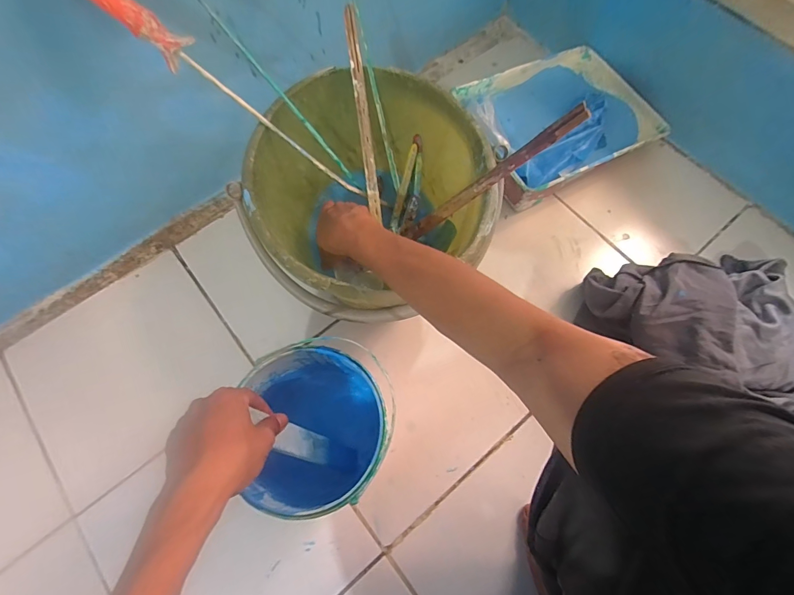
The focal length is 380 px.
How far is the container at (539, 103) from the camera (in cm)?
75.9
